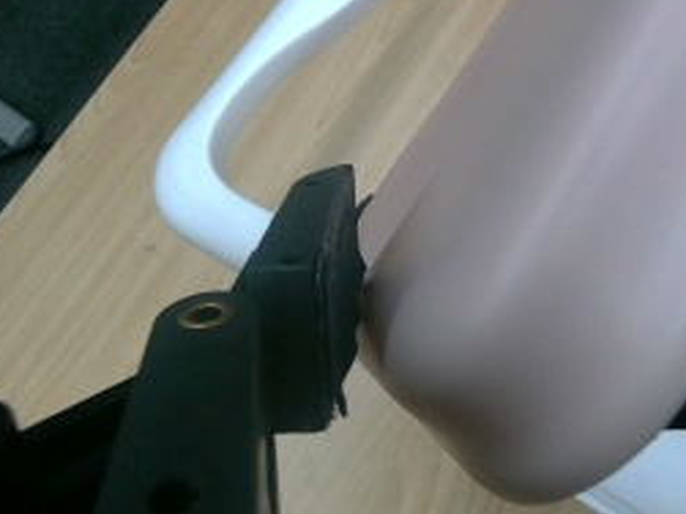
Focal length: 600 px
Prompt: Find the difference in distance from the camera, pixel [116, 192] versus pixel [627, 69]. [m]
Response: 0.364

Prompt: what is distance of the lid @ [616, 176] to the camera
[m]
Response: 0.076

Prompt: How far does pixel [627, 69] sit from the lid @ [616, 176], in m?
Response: 0.016

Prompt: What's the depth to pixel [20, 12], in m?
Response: 1.572

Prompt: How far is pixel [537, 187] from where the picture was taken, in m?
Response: 0.080

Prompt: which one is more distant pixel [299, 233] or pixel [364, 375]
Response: pixel [364, 375]

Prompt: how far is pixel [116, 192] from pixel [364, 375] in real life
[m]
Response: 0.228

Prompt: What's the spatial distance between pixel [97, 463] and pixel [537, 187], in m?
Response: 0.066

